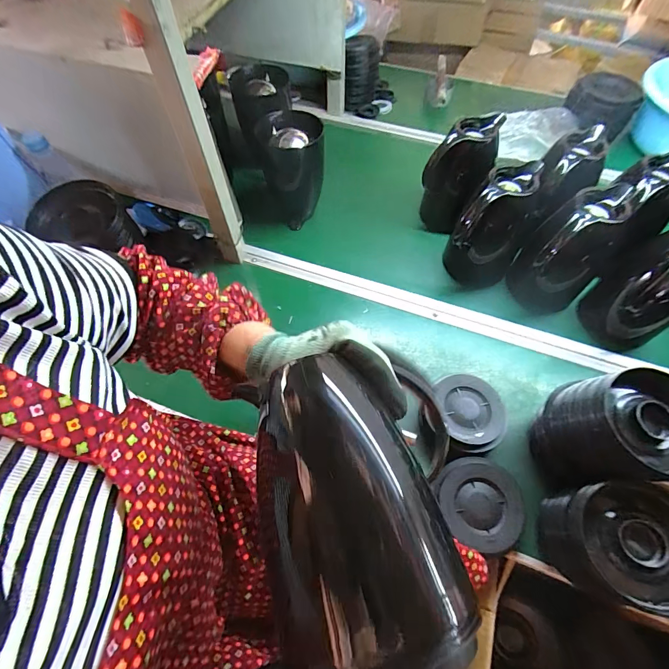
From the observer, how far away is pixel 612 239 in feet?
1.947

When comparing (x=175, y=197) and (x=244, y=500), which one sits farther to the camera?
(x=175, y=197)

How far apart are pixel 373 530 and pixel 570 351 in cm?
55.2

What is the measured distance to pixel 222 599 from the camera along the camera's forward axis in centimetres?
39.4

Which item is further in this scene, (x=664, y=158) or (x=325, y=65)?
(x=325, y=65)

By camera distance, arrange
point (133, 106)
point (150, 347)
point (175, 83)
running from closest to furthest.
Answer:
point (150, 347) < point (175, 83) < point (133, 106)

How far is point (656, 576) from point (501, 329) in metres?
0.386

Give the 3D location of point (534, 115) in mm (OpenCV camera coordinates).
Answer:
(539, -589, 971)

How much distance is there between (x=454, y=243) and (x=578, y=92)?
662 mm

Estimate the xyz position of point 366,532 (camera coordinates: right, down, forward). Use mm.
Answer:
(24, 146, 266)

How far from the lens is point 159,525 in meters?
0.267

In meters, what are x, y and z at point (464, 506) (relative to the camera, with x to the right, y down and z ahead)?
(0.175, 0.232, 0.486)

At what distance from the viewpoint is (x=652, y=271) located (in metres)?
0.563

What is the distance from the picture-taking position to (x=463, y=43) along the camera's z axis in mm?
1448

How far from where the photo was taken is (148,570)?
24.9cm

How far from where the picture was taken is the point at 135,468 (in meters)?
0.263

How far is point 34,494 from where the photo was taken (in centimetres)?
21.1

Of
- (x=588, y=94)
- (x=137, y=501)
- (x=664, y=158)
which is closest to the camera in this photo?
(x=137, y=501)

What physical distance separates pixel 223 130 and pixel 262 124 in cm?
17.9

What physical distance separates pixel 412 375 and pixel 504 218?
0.491 meters

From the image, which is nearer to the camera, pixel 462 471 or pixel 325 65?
pixel 462 471

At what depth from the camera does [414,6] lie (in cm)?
131.4

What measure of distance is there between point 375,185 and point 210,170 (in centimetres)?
35.3
